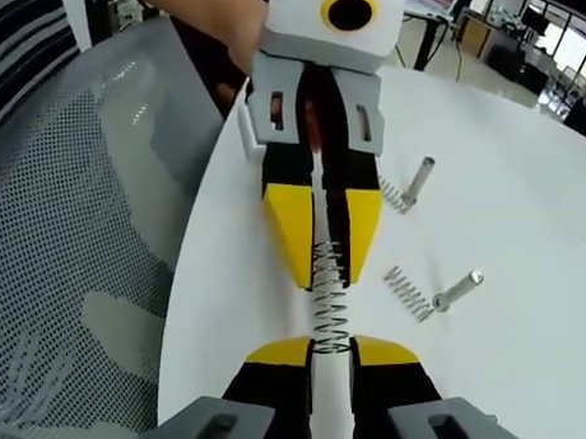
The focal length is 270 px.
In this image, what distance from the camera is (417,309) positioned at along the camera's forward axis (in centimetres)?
19.6

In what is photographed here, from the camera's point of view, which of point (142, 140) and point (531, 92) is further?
point (531, 92)

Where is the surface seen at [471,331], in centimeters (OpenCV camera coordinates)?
(15.2, 9.8, 18.1)

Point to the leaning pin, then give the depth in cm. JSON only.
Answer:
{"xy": [459, 292], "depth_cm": 17.0}

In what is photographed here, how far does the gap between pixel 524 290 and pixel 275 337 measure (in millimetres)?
258

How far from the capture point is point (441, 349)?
17.5 cm

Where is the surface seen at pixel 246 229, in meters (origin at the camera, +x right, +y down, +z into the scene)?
(-0.042, 0.009, 0.241)

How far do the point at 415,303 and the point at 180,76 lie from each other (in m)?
0.343

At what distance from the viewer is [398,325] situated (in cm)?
19.0

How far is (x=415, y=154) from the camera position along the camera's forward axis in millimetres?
318

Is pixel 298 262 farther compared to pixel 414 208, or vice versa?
pixel 414 208

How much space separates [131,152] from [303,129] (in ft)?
0.590

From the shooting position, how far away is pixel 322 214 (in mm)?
250

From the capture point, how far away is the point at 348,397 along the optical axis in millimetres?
157

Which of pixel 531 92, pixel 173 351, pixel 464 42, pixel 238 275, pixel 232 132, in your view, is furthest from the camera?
pixel 464 42

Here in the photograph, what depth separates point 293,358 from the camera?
3.45 inches

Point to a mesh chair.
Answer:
(59, 239)

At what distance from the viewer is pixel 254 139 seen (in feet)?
0.421

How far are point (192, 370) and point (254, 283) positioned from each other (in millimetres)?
86
